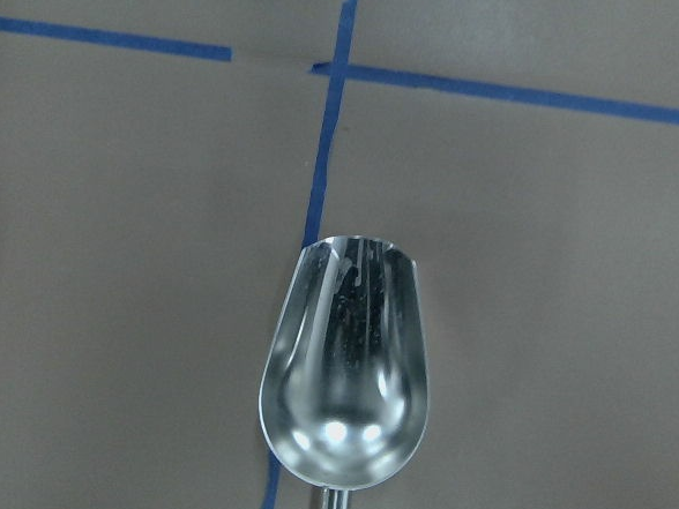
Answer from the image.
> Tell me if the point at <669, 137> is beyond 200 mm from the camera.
Yep.
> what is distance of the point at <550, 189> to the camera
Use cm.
Close to 34.0 cm.
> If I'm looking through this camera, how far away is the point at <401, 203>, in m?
Estimated at 0.347 m.
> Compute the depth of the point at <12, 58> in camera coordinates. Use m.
Maybe 0.367 m.
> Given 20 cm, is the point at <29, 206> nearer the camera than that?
Nope.
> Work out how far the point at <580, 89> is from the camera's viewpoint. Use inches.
Looks like 13.3 in.
